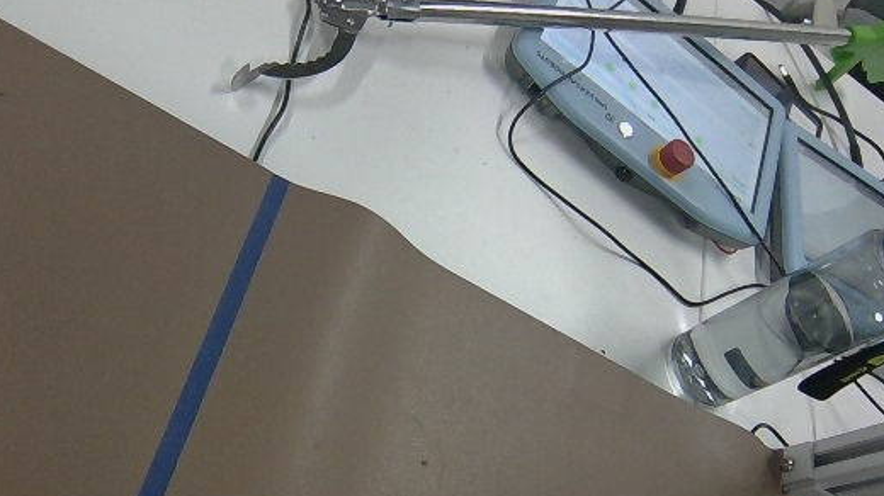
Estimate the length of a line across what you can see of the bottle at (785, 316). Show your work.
Physical size ≈ 6.5 cm
Edges: (770, 286), (810, 366)
Apparent size = √((810 - 770)² + (366 - 286)²) = 89 px
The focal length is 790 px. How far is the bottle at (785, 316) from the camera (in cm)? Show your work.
Distance = focal length · physical size / apparent size = 790 · 6.5 / 89 = 57.7 cm
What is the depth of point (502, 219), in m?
0.63
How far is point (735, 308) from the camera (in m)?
0.62
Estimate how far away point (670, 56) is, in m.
0.77
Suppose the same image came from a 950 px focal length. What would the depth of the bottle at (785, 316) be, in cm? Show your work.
Distance = focal length · physical size / apparent size = 950 · 6.5 / 89 = 69.4 cm
